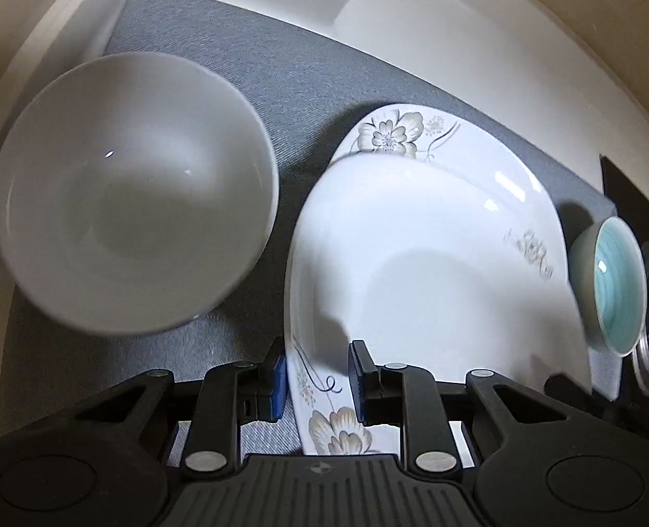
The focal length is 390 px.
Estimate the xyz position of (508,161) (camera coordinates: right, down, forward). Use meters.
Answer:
(0.124, -0.068, 0.237)

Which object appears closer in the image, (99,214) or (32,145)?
(32,145)

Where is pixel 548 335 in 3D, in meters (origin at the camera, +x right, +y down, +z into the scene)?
(0.137, 0.044, 0.211)

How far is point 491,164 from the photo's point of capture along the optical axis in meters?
0.23

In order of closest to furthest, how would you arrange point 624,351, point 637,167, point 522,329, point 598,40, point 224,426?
point 224,426 → point 522,329 → point 624,351 → point 598,40 → point 637,167

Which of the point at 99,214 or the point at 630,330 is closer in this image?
the point at 99,214

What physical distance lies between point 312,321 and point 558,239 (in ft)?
0.64

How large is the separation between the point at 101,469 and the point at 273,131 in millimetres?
184

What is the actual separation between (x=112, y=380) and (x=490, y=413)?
158 millimetres

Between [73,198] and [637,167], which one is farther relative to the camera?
[637,167]

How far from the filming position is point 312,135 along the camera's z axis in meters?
0.21

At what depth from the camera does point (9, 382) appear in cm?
13.5

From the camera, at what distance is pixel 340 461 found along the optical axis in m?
0.06

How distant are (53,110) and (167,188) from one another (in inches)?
2.36

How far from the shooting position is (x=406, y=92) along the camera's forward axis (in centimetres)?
24.0

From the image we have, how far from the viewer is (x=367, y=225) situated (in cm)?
17.9

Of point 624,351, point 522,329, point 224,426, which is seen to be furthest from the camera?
point 624,351

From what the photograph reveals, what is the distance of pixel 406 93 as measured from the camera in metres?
0.24

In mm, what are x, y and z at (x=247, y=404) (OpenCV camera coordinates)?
(-20, 36, 96)

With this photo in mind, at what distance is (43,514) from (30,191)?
0.388 ft

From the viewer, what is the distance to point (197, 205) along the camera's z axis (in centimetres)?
15.3

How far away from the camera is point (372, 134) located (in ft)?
0.64

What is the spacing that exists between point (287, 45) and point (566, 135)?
0.30 meters
